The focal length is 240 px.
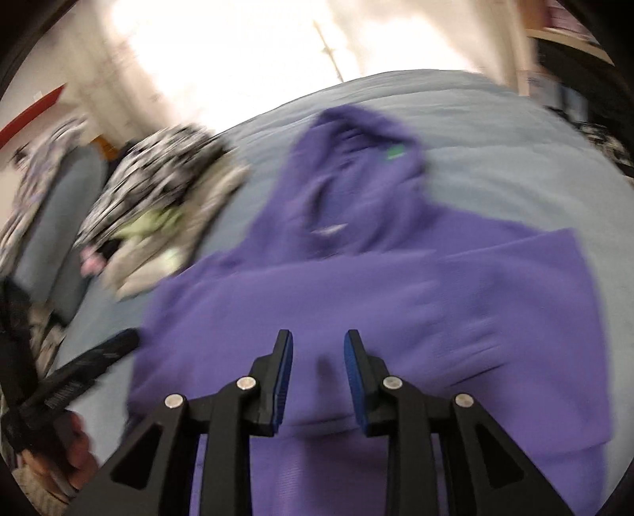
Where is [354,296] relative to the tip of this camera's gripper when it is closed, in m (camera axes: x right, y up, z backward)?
(0.030, 0.018, -0.070)

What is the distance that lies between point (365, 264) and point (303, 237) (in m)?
0.079

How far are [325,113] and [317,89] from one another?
2.606ft

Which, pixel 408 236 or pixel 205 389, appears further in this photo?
pixel 408 236

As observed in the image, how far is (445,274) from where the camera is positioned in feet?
0.582

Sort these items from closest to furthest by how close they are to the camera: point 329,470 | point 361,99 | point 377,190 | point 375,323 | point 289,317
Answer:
1. point 329,470
2. point 375,323
3. point 289,317
4. point 377,190
5. point 361,99

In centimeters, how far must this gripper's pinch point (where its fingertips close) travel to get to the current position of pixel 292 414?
7.4

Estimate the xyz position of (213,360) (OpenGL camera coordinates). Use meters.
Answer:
(-0.097, -0.081, -0.203)

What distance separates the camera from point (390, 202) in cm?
23.2

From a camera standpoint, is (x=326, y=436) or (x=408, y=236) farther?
(x=408, y=236)

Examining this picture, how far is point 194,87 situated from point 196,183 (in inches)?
39.88

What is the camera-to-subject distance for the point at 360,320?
0.185 m

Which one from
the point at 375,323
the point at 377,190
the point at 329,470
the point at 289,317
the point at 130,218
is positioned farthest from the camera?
the point at 130,218

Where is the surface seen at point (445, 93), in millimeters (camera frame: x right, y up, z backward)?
(333, 470, -433)

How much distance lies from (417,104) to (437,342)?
53.3 centimetres

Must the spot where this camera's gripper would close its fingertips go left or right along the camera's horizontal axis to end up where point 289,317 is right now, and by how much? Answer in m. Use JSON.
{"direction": "left", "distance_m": 0.026}

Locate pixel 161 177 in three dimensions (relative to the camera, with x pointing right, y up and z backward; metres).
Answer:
(-0.235, 0.145, -0.290)

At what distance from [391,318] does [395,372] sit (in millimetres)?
42

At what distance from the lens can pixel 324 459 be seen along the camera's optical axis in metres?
0.133

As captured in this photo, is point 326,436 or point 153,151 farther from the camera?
point 153,151

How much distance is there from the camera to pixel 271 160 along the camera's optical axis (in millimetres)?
470

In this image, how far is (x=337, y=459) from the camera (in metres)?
0.130

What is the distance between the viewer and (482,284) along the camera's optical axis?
160 mm

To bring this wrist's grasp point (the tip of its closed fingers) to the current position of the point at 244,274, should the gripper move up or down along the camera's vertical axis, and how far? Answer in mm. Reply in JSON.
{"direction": "up", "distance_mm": 36}

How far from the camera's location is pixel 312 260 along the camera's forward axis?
251 millimetres

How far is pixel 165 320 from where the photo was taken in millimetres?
273

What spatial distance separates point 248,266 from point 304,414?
0.594 feet
